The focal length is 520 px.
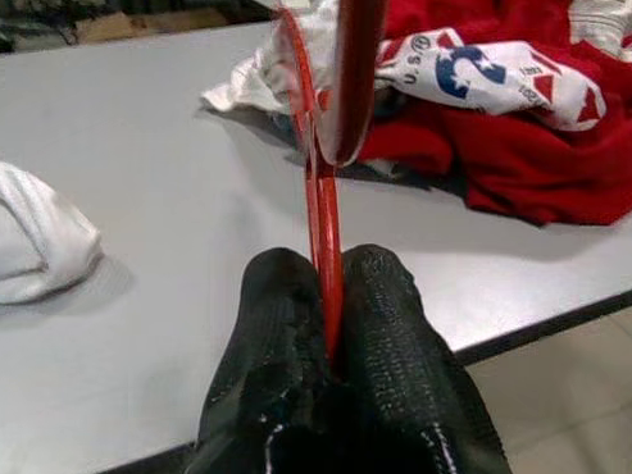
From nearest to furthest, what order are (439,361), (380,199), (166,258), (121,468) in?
(439,361), (121,468), (166,258), (380,199)

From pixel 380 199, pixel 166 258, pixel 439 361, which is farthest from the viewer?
pixel 380 199

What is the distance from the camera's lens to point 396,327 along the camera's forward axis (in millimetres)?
68

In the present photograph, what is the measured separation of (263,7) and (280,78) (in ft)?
1.919

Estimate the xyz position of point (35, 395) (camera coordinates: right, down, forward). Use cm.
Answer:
(-13.2, 7.5, 23.8)

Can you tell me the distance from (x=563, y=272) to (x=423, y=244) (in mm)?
82

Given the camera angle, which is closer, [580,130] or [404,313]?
[404,313]

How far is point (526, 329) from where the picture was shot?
0.908 feet

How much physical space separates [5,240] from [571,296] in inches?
12.61

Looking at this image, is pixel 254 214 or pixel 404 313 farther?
pixel 254 214

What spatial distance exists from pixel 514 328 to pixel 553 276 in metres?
0.055

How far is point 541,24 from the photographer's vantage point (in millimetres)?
420

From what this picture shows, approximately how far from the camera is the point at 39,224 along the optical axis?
0.284 meters

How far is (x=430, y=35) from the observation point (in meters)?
0.399

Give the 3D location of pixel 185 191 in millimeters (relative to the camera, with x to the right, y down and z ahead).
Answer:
(-100, -34, 391)

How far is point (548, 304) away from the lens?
0.289m

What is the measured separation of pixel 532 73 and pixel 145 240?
27.4 cm

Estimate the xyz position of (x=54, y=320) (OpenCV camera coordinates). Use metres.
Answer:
(-0.143, 0.046, 0.276)

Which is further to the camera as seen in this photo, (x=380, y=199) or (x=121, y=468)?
(x=380, y=199)

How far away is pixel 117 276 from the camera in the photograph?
0.307m

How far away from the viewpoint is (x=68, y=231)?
0.287 meters

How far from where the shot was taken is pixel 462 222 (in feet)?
1.161
